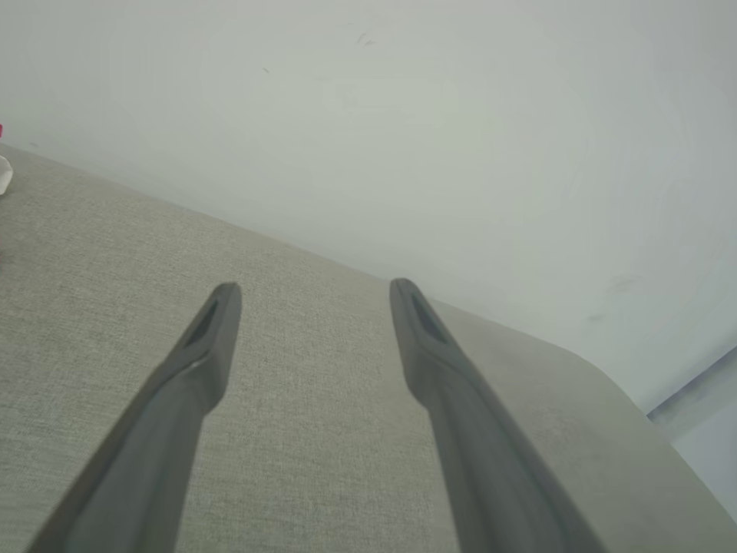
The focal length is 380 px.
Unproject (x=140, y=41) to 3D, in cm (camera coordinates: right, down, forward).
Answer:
(-29.4, -30.4, 44.2)

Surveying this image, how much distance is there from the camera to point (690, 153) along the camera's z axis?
0.700m

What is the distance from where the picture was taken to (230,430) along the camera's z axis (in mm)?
223

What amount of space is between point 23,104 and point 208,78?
0.847ft

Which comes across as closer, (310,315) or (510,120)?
(310,315)

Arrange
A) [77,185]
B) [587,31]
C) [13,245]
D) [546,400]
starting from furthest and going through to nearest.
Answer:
[587,31] > [546,400] > [77,185] > [13,245]

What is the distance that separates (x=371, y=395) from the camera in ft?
1.015

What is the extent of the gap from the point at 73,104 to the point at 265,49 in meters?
0.276

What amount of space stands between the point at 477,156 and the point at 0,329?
61.9 centimetres

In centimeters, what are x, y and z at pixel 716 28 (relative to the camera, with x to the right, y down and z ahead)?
(54.0, -38.3, 57.9)

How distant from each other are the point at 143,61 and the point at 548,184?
0.660 meters

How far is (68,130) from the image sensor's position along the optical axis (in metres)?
0.479

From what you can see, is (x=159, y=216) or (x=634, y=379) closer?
(x=159, y=216)

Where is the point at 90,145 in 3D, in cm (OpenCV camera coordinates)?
(-40.1, -19.0, 49.5)

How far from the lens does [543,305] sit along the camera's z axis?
0.838m

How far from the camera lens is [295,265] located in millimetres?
418

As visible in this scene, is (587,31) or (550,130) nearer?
(587,31)

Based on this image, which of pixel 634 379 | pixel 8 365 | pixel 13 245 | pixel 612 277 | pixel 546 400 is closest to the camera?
pixel 8 365

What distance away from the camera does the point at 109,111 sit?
0.477m

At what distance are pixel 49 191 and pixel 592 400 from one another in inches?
26.77

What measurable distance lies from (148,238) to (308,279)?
161mm

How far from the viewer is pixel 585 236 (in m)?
0.758

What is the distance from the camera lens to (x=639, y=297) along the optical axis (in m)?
0.886
